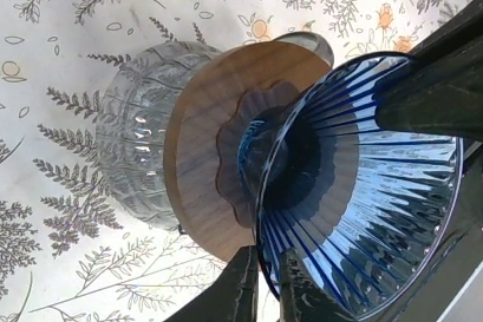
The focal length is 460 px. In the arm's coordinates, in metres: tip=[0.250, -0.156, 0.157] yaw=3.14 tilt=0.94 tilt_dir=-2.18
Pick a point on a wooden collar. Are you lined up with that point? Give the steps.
Wooden collar: at (206, 136)
Where the gripper would land if it went straight down: (200, 233)
Gap right in the picture ~ 0.002 m
Gap up in the picture ~ 0.039 m
Picture right, in the arm's axes = (cos(yaw), sin(yaw)) = (cos(3.14), sin(3.14)) = (-1.000, 0.002)
Picture up, in the arm's axes = (-sin(yaw), cos(yaw)) = (-0.002, -1.000)
Move = gap right * picture right + gap up * picture up = 0.002 * (-1.000, 0.002) + 0.039 * (-0.002, -1.000) = (-0.002, -0.039) m
Goal = tip + move = (0.250, -0.156) + (-0.002, -0.039) = (0.248, -0.195) m
Length of the move = sqrt((-0.002)**2 + (-0.039)**2) = 0.039 m
Lined up (within 0.02 m)? 0.039 >= 0.02, so no
